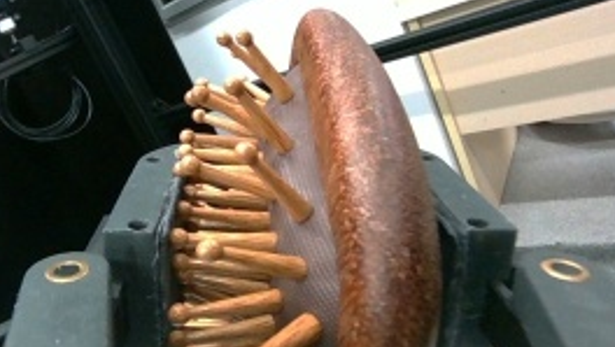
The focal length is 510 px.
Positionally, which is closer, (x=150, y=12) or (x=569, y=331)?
(x=569, y=331)

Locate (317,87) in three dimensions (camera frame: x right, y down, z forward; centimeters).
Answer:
(0.2, -1.5, 8.9)

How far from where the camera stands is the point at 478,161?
5.033 feet

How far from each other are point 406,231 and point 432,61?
1344 millimetres

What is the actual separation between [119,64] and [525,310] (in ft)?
4.714

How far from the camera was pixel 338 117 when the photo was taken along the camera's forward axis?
0.267ft

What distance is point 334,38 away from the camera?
0.306 ft

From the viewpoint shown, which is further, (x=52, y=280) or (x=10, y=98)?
(x=10, y=98)

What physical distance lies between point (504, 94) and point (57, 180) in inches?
47.51

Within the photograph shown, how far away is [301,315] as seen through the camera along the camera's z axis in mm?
83

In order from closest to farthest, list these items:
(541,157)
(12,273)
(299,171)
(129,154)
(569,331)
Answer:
(569,331)
(299,171)
(12,273)
(129,154)
(541,157)

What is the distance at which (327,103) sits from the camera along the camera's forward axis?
0.085 meters

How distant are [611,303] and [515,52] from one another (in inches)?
51.37

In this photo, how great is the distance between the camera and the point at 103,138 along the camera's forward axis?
1.453m

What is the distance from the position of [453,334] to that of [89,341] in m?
0.058

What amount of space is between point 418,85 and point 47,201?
3.449 feet

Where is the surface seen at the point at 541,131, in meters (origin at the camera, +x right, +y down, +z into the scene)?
(0.816, -0.151, 1.899)

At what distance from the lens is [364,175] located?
75 millimetres

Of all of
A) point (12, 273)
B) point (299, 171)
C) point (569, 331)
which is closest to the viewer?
point (569, 331)

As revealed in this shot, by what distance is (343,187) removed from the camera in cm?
7.6

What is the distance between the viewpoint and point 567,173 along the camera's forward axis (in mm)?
1632

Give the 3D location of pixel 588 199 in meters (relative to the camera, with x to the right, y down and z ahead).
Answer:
(0.759, 0.068, 1.496)

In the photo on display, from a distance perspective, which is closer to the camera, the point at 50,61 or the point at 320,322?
the point at 320,322
